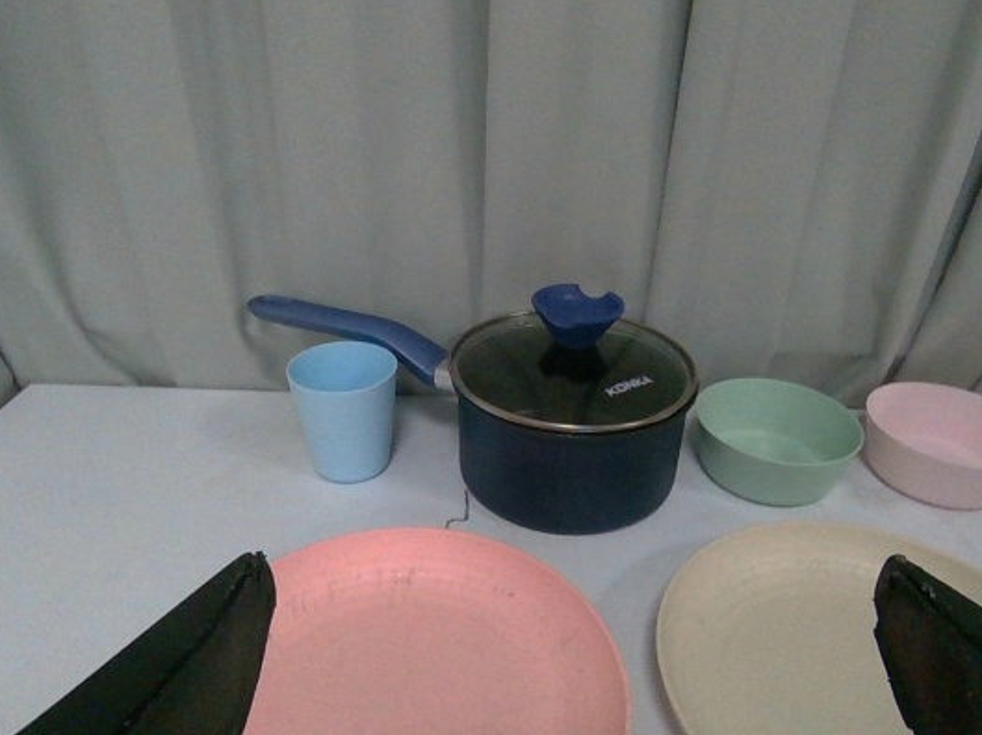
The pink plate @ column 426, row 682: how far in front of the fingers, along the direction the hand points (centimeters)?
Around 18.9 centimeters.

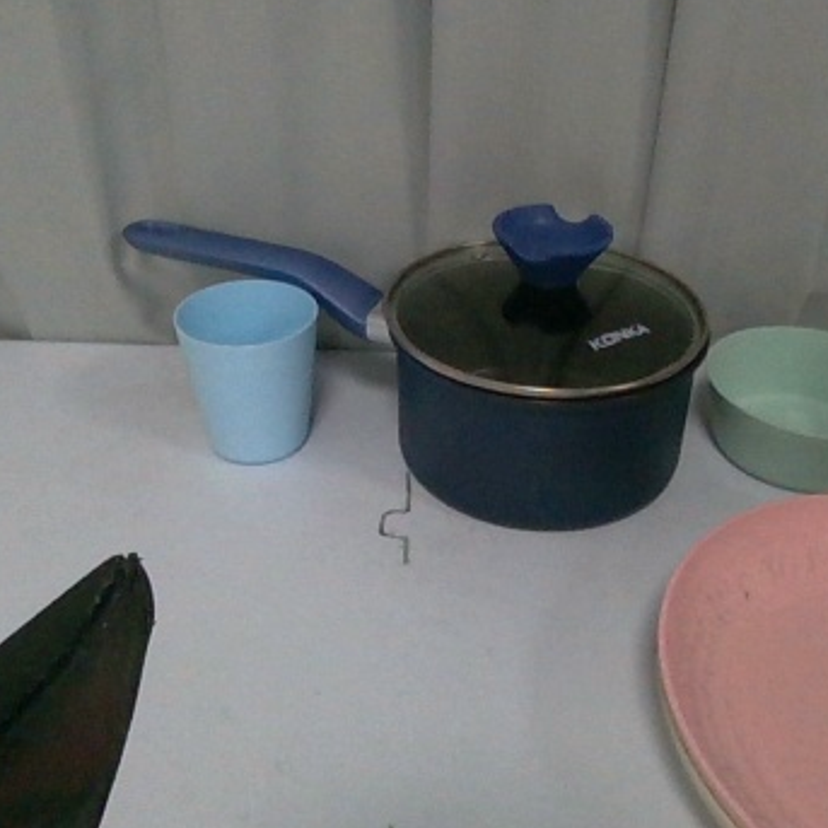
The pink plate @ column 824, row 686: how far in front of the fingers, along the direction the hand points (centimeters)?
Around 20.3 centimeters.

